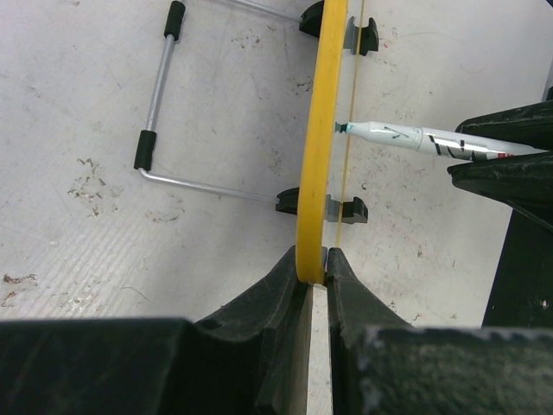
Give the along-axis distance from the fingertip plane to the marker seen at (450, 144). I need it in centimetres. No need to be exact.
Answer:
About 3 cm.
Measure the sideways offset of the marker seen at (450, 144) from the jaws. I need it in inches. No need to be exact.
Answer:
Right by 2 in.
